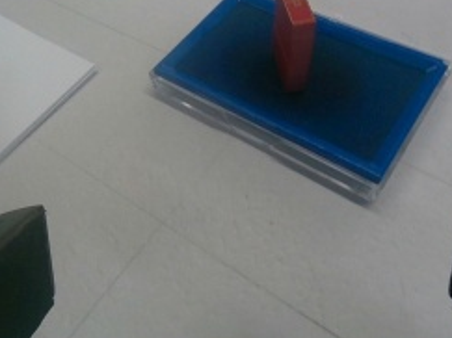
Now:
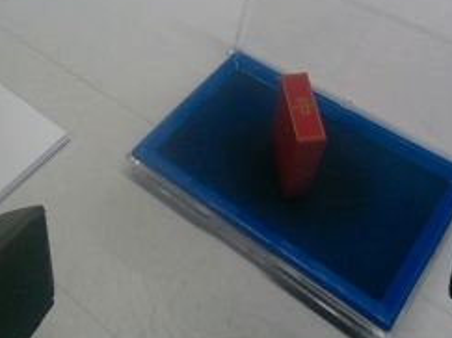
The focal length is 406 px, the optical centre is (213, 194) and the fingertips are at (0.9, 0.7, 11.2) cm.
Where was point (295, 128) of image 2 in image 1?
[290, 15]
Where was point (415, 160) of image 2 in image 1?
[395, 56]
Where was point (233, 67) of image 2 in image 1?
out of view
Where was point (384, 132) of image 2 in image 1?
[368, 38]
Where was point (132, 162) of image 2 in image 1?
[155, 79]
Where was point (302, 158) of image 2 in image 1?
[297, 45]
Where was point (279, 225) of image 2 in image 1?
[283, 113]
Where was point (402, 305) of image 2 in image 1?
[389, 162]
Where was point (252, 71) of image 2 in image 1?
[251, 1]
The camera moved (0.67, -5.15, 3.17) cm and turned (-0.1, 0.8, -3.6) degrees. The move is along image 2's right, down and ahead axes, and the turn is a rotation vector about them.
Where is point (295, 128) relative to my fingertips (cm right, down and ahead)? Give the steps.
Same point in image 1: (290, 15)
Lens distortion: small
With the camera's turn undone = (290, 15) rotated by (0.1, -0.8, 3.6) degrees = (295, 20)
Parallax in y = 20 - 128 = -108 px
Pixels from centre = 20 - 194 = -174 px
Depth = (focal length · move down - pixels from centre · move ahead) / parallax = (406 · (-5.15) - (-174) · 3.17) / (-108) = (-2090.9 - (-551.58)) / (-108) = -1539.32 / (-108) = 14.3 cm
Right of the camera = (x - centre x) · depth / focal length = (295 - 213) · 14.3 / 406 = 2.9 cm
Down from the camera = (y - centre y) · depth / focal length = (128 - 194) · 14.3 / 406 = -2.3 cm
Offset = (right, down, depth) - fingertips = (2.9, -2.3, 14.3) - (0.9, 0.7, 11.2) = (2.0, -3.0, 3.1) cm
Is that point where the fingertips would close? no
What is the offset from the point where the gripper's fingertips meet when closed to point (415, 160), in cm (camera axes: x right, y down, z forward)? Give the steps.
Same point in image 1: (395, 56)
Lens distortion: small
With the camera's turn undone = (395, 56) rotated by (0.1, -0.8, 3.6) degrees = (397, 68)
Parallax in y = 68 - 160 = -92 px
Pixels from centre = 68 - 194 = -126 px
Depth = (focal length · move down - pixels from centre · move ahead) / parallax = (406 · (-5.15) - (-126) · 3.17) / (-92) = (-2090.9 - (-399.42)) / (-92) = -1691.48 / (-92) = 18.4 cm
Right of the camera ≈ 9.3 cm
Down from the camera ≈ -1.5 cm
Offset = (right, down, depth) - fingertips = (9.3, -1.5, 18.4) - (0.9, 0.7, 11.2) = (8.4, -2.2, 7.2) cm
Is that point where the fingertips would close? no
